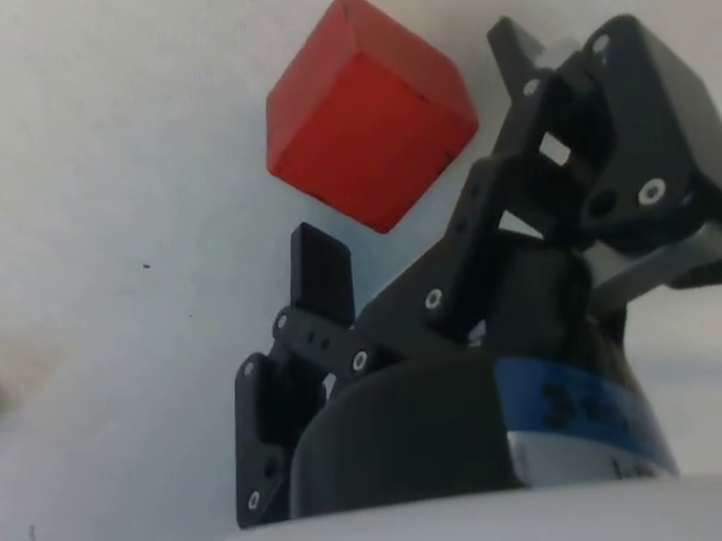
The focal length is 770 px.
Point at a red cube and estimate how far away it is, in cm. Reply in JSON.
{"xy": [371, 109], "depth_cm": 22.8}
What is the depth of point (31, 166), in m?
0.29
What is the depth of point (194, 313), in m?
0.34
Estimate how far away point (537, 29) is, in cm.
26.8
